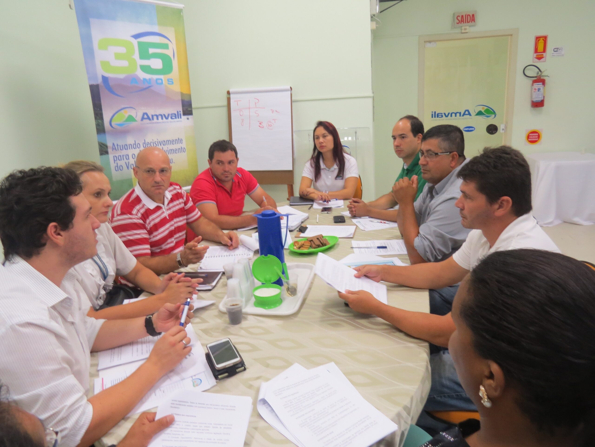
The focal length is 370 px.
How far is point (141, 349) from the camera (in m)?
1.188
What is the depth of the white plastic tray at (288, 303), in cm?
148.0
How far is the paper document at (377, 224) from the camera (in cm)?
249.6
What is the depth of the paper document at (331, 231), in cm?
234.6
